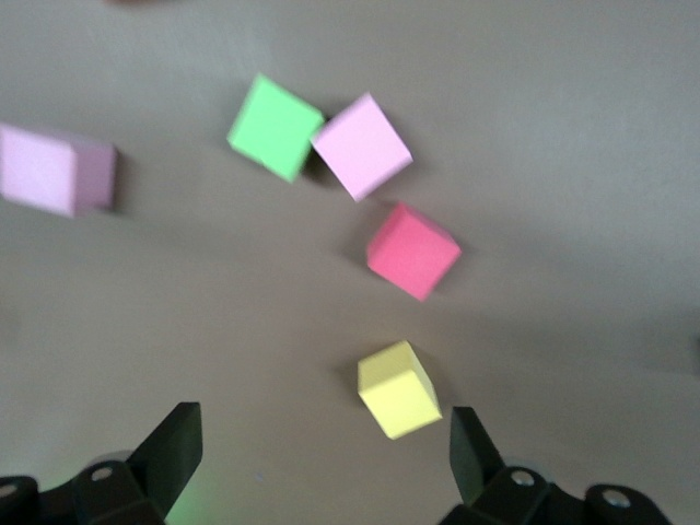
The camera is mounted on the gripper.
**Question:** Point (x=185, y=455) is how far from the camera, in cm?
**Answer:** 13.6 centimeters

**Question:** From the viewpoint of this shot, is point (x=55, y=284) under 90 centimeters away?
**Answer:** Yes

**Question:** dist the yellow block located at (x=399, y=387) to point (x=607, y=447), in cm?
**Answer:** 29.4 centimeters

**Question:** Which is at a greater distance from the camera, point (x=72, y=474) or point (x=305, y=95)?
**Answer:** Point (x=72, y=474)

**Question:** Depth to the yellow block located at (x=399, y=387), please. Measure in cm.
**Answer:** 41.7 centimeters

